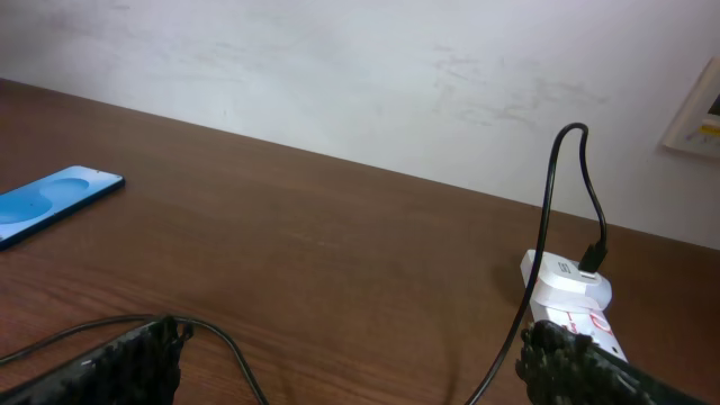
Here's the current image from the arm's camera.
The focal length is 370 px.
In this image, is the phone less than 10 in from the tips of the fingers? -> No
